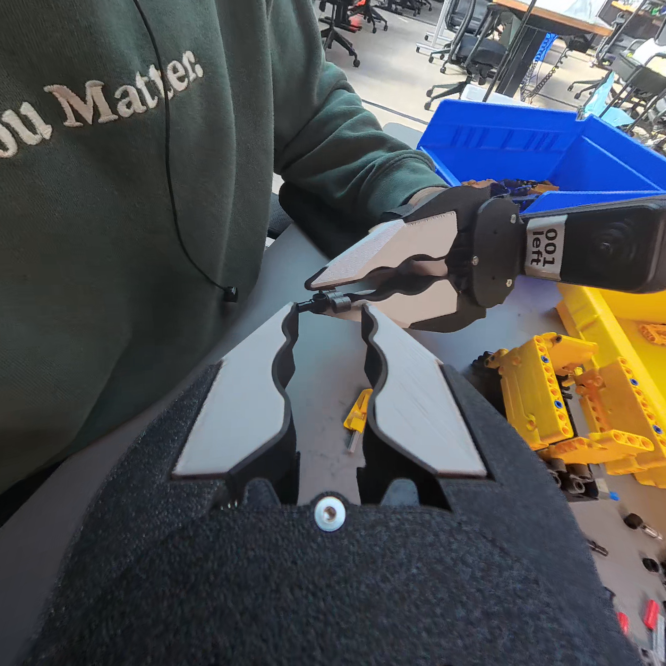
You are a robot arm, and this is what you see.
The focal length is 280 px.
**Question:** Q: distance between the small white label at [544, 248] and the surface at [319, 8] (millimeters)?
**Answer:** Looks like 4527 mm.

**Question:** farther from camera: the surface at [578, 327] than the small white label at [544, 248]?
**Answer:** Yep.

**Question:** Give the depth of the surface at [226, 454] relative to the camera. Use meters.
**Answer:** Around 0.066 m.

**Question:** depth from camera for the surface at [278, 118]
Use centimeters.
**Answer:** Looks like 29.1 cm.

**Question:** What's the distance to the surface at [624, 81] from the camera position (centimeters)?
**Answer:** Its depth is about 159.5 cm.

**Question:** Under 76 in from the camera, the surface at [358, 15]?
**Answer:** Nope.

